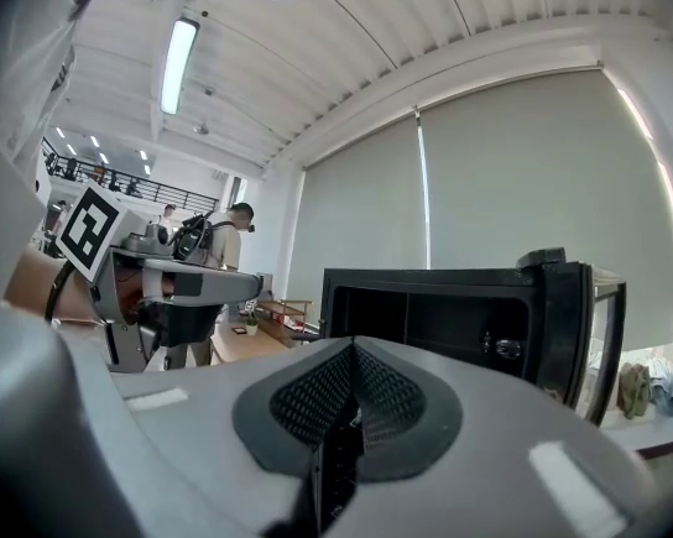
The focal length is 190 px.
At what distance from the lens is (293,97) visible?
4.848 feet

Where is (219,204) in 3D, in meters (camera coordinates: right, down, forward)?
(-4.505, -2.334, 6.369)

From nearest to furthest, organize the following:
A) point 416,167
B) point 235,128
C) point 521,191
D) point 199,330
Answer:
point 199,330 → point 521,191 → point 416,167 → point 235,128

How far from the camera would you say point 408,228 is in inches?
51.23

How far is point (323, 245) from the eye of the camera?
77.45 inches

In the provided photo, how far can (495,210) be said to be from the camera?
2.790ft

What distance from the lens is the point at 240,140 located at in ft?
7.164

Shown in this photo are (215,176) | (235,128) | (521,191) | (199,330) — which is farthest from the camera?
(215,176)

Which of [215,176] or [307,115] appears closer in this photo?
[307,115]

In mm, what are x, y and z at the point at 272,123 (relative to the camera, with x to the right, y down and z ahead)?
(-830, -1766, 1873)

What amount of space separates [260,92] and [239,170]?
58.39 inches

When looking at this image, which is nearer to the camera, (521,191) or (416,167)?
(521,191)

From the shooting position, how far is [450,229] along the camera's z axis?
106.2cm

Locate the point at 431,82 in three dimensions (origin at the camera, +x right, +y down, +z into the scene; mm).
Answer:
(722, -1463, 941)

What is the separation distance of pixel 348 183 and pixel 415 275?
68.99 inches

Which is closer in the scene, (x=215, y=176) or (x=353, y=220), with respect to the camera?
(x=353, y=220)

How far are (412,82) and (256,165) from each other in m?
2.679

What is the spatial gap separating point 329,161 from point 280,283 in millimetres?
1612

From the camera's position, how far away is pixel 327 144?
190.4 cm

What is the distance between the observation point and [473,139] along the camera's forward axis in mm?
906

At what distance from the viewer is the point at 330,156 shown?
2.022 meters

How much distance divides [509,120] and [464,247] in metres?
0.953

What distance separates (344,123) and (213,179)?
6864 millimetres
